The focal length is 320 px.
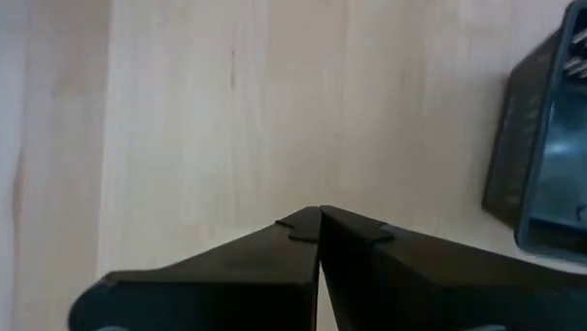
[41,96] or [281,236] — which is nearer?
[281,236]

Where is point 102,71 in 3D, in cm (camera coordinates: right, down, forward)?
(-11.5, -5.7, 18.7)

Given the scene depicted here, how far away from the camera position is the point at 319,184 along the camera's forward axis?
0.188 metres

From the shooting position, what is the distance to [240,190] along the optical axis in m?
0.187

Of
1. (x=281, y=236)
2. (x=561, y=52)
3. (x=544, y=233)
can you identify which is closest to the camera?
(x=281, y=236)

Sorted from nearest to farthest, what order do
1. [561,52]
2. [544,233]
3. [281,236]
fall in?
1. [281,236]
2. [561,52]
3. [544,233]

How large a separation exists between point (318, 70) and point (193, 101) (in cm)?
7.7

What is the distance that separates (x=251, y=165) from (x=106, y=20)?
0.124m

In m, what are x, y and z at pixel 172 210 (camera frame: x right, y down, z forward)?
(-0.072, 0.027, 0.187)

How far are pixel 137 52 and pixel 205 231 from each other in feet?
0.378

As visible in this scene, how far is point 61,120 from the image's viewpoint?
18.7 centimetres

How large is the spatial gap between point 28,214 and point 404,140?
23.1 centimetres

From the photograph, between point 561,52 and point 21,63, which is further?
point 21,63

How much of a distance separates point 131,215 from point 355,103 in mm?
150

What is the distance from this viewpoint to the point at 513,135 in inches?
6.49

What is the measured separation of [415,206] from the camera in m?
0.188

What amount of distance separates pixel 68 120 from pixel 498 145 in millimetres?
256

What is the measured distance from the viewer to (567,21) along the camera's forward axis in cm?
13.6

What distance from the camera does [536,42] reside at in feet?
0.627

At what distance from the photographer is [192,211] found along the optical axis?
18.7 cm

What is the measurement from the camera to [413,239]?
0.065 meters

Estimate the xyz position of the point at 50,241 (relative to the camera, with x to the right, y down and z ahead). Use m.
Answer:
(-0.147, 0.046, 0.185)

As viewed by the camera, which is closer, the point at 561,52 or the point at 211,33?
the point at 561,52
